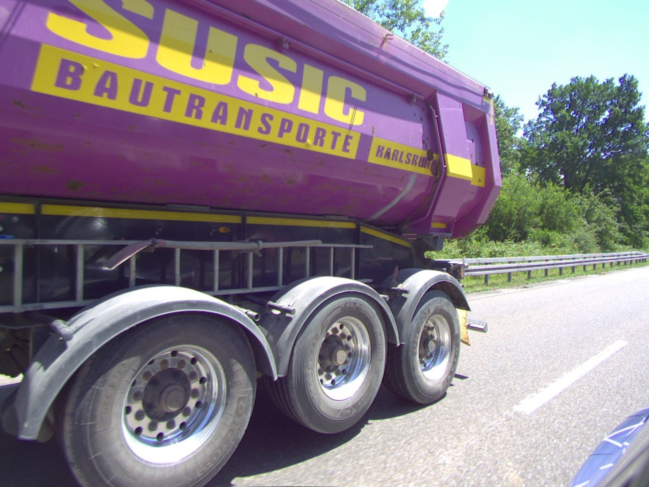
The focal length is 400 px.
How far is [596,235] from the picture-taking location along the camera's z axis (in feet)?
103

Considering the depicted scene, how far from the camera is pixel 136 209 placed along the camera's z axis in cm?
231

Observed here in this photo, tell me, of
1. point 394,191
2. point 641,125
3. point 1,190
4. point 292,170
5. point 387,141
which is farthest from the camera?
point 641,125

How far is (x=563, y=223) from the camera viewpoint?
33055 millimetres

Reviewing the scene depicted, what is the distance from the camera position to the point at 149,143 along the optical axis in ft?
6.85

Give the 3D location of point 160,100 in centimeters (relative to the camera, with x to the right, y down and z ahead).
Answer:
(-85, -71, 201)

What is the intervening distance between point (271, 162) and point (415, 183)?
168cm

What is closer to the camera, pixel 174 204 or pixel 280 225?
pixel 174 204

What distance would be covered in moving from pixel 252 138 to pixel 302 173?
21.8 inches

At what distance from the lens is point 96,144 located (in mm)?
1938

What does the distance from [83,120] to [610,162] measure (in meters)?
62.7

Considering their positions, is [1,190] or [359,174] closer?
[1,190]

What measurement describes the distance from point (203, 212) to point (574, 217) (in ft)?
123

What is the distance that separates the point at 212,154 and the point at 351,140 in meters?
1.16

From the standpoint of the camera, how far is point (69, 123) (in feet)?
5.82

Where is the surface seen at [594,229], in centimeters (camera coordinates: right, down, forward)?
(2059, -103, 3255)

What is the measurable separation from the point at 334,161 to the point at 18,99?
6.48 feet

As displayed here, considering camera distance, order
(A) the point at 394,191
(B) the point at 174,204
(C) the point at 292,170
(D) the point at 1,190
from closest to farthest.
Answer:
(D) the point at 1,190
(B) the point at 174,204
(C) the point at 292,170
(A) the point at 394,191

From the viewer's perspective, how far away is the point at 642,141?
164 ft

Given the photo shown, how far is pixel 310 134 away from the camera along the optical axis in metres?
2.78

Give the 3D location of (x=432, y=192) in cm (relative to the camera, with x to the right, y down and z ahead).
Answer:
(107, -49, 412)

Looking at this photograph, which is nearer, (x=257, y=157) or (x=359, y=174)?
(x=257, y=157)

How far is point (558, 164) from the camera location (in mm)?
52460
